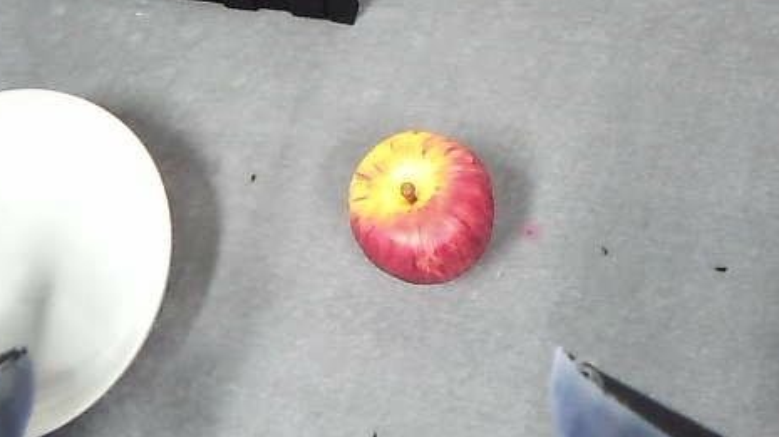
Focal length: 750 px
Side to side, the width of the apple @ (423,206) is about 66 millimeters.
